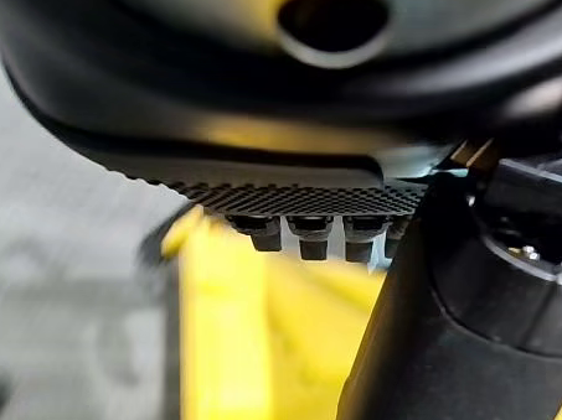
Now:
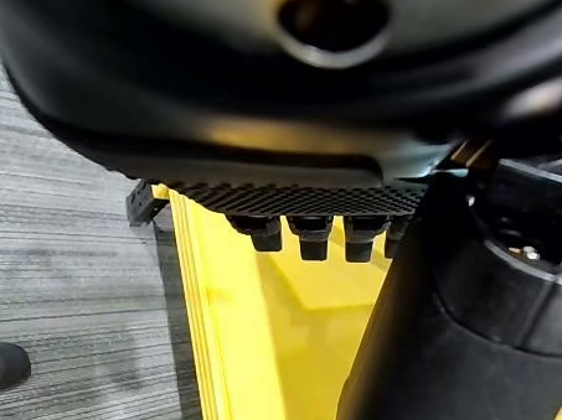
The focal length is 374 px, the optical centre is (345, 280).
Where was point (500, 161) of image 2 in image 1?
on the gripper
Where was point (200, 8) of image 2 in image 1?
on the gripper
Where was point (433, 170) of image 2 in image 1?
on the gripper
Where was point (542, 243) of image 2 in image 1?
on the gripper
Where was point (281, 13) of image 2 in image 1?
on the gripper
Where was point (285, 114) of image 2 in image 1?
on the gripper
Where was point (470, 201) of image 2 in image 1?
on the gripper
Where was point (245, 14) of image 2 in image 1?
on the gripper
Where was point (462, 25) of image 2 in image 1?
on the gripper
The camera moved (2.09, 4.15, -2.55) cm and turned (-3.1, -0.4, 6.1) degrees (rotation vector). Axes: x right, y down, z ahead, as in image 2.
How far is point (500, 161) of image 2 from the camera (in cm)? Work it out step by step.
Match in image 1: it moves with the camera, so can't triangulate
Depth ~ 6.5 cm
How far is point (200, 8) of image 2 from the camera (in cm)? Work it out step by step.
Match in image 1: it moves with the camera, so can't triangulate
Depth ~ 4.4 cm
